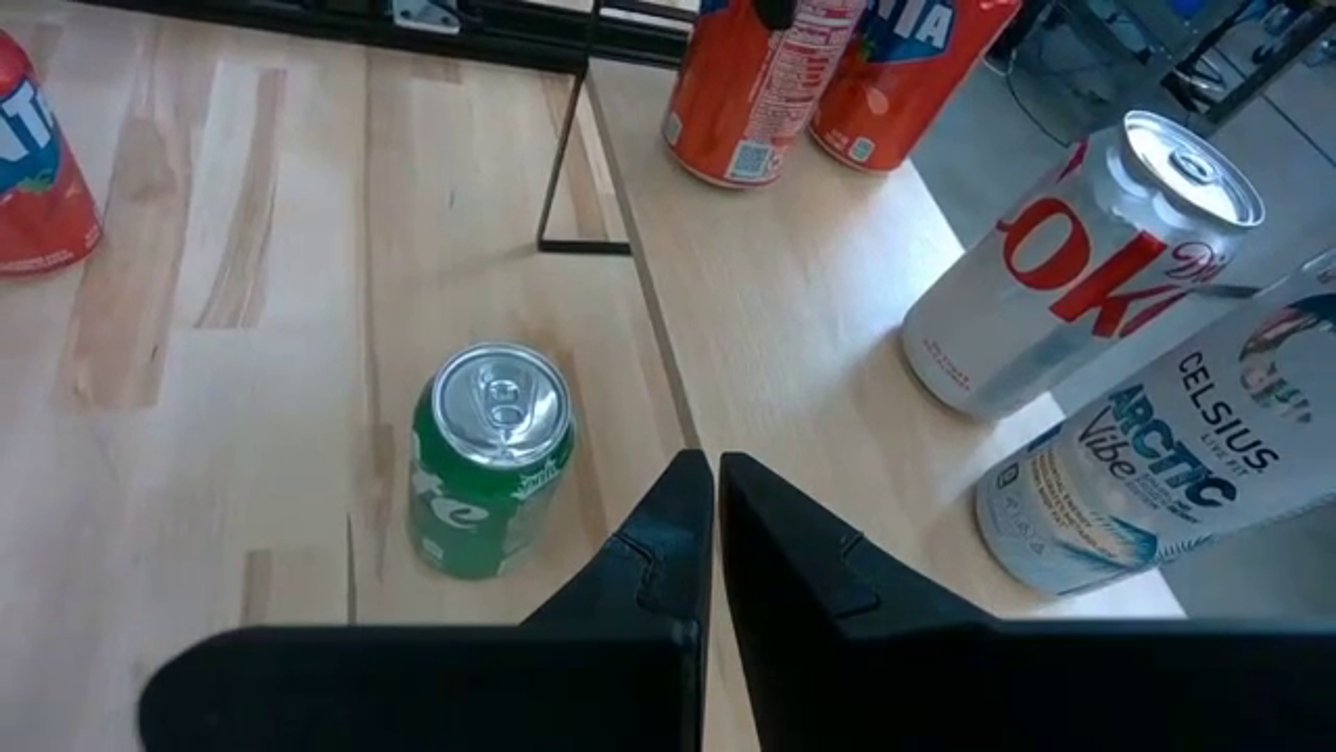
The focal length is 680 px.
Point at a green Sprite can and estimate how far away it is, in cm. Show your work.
Pixel: (493, 416)
Edges: (414, 457), (567, 464)
Size in the image = √((567 − 414)² + (464 − 457)²) = 153 px
Physical size ≈ 5.7 cm
Distance from the camera = focal length × physical size ÷ size in the image = 680 × 5.7 ÷ 153 = 25.3 cm
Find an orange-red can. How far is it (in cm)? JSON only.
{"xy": [767, 44], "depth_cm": 27.6}
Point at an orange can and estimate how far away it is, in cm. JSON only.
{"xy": [49, 209], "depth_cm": 32.7}
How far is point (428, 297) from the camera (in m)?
0.423
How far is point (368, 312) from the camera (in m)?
0.404
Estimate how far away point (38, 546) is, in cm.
28.8
